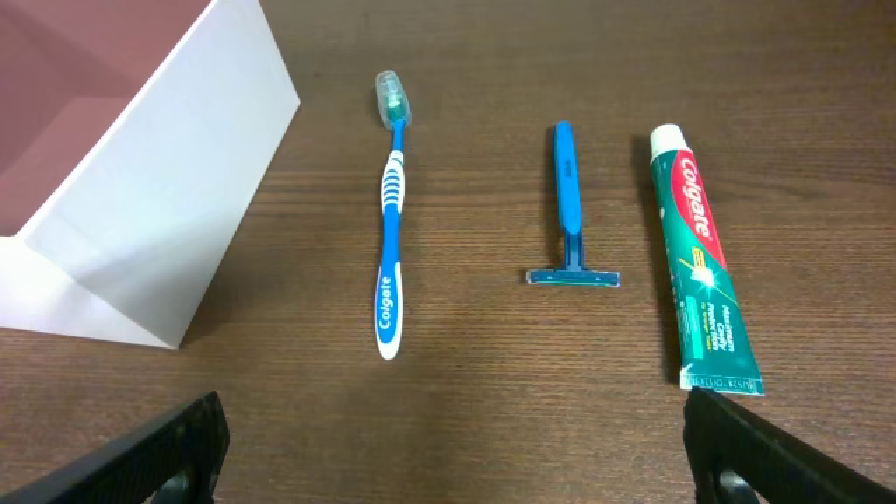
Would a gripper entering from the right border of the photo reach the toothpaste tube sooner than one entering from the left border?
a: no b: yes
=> b
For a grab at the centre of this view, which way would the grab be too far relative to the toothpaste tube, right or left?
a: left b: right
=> a
